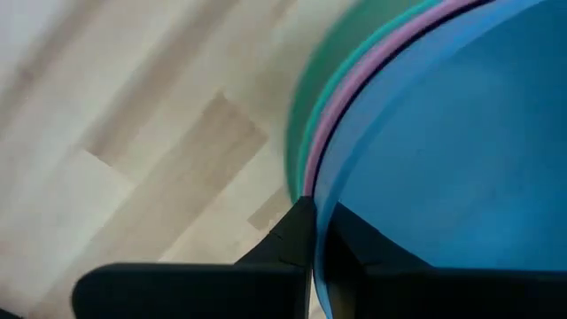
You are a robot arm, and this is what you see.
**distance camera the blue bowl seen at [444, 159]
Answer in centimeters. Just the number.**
12.6

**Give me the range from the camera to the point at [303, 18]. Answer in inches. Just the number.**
6.8

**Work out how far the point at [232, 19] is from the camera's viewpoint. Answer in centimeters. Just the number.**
16.7

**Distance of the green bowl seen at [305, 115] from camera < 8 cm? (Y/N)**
N

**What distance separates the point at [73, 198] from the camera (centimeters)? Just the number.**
18.5

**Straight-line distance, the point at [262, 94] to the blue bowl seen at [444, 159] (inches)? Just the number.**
4.4

